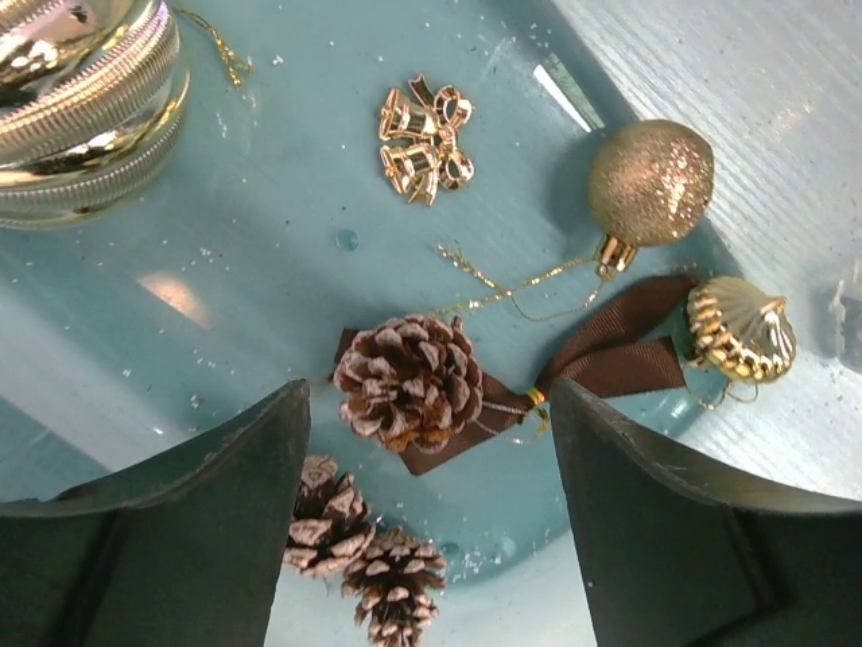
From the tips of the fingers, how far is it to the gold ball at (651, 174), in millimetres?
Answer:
89 millimetres
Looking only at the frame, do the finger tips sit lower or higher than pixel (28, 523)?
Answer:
higher
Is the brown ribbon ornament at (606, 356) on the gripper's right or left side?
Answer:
right
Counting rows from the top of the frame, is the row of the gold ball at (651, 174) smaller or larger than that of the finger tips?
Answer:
smaller
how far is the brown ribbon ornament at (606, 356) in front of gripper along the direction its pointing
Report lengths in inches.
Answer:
1.2 inches
